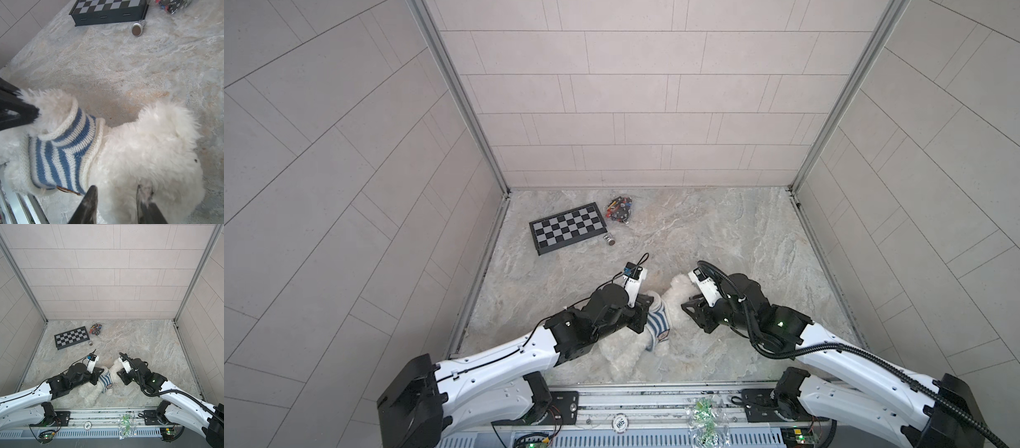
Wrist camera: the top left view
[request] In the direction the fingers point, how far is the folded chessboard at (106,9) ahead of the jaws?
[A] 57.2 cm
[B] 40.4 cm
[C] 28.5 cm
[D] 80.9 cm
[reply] B
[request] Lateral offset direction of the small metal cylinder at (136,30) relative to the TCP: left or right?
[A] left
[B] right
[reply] B
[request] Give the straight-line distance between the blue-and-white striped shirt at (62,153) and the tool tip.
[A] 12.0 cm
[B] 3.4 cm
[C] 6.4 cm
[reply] C
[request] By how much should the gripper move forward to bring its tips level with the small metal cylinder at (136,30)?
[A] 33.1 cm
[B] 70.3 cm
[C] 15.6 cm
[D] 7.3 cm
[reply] A
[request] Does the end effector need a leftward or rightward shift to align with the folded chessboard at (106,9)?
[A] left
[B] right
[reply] A
